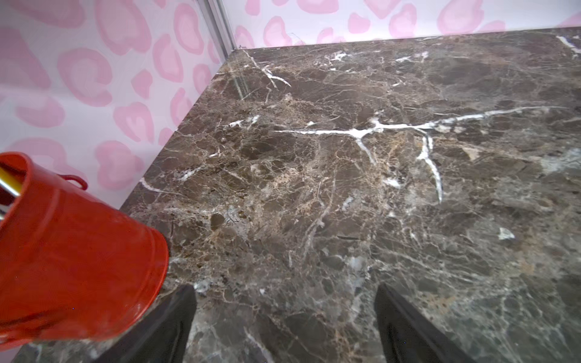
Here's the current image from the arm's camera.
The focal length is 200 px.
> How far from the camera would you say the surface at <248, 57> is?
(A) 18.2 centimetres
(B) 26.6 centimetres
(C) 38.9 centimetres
(C) 38.9 centimetres
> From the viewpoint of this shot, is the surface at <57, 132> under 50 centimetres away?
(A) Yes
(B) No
(A) Yes
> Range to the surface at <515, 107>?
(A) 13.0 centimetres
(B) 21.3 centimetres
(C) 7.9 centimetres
(B) 21.3 centimetres
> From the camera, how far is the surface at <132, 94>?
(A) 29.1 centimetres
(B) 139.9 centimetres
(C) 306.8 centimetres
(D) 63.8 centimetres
(A) 29.1 centimetres
